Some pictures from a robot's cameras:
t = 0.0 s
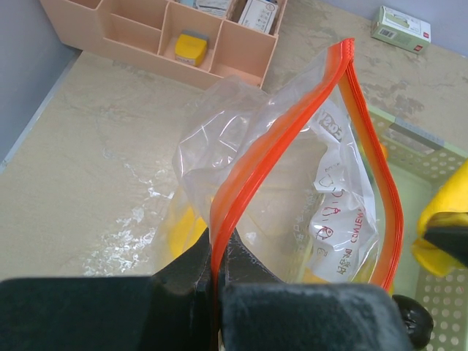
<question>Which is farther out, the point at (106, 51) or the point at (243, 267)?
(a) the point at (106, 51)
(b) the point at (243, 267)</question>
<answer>a</answer>
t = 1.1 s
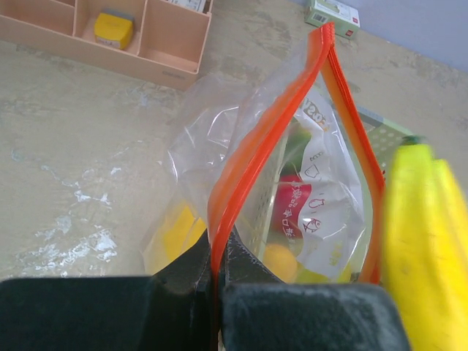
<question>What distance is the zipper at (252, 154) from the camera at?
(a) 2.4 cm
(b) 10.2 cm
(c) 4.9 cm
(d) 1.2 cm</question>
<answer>b</answer>
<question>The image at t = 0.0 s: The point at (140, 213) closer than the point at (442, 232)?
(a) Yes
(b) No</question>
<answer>b</answer>
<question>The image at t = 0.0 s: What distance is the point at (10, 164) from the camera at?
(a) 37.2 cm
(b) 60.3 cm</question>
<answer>a</answer>
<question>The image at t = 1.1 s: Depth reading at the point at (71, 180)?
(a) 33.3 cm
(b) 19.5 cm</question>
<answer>a</answer>
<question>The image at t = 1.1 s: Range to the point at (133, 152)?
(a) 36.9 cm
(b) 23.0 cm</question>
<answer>a</answer>
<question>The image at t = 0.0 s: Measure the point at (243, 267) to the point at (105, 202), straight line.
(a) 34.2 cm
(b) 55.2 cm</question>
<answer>a</answer>
